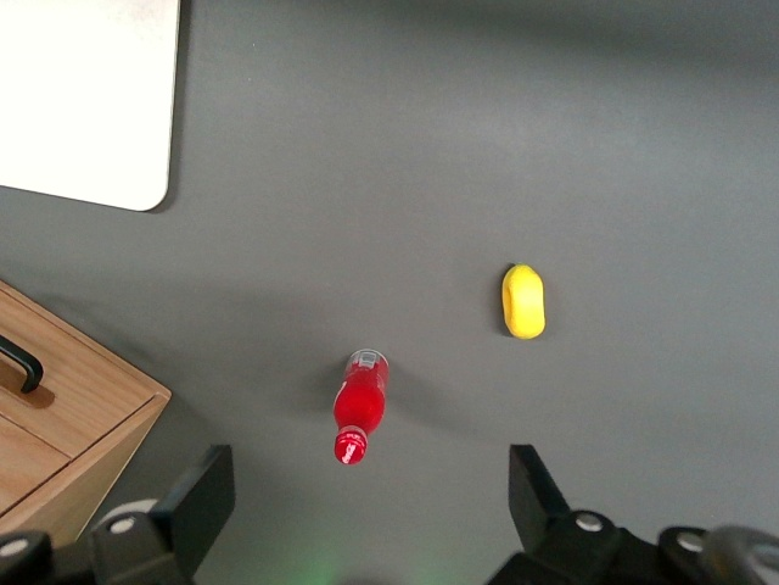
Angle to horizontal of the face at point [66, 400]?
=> Approx. 90 degrees.
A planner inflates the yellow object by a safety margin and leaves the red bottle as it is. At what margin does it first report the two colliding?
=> Approx. 0.15 meters.
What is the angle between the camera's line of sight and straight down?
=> Approx. 13 degrees.
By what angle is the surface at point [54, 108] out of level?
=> Approx. 0 degrees.
